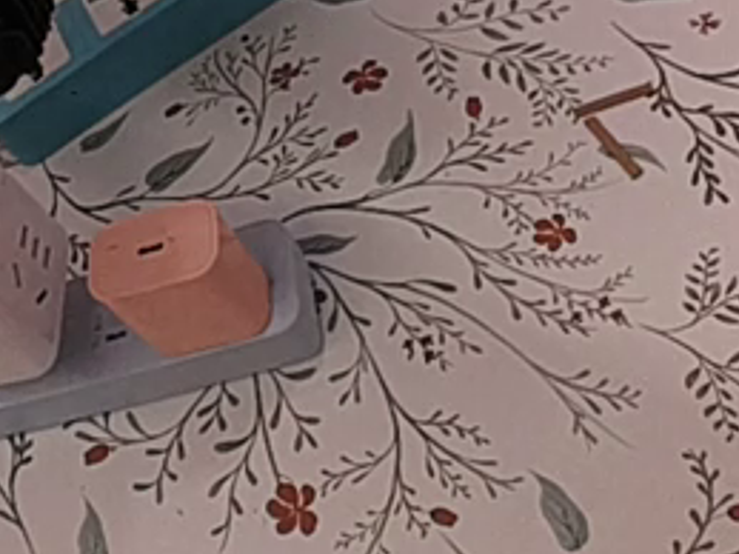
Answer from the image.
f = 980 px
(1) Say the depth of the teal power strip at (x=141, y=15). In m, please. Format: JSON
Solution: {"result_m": 0.387}
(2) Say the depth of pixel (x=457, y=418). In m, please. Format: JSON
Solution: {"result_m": 0.301}
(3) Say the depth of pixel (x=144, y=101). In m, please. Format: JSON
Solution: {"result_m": 0.406}
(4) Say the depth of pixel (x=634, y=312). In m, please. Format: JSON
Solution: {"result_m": 0.298}
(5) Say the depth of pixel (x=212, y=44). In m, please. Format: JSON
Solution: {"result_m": 0.410}
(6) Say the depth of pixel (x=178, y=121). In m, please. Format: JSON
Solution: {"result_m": 0.394}
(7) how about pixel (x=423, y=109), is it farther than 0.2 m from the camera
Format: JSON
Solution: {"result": true}
